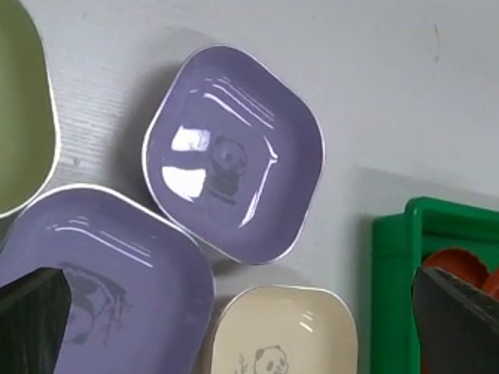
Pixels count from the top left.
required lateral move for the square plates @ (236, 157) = Left
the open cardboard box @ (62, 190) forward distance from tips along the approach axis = Can't see any open cardboard box
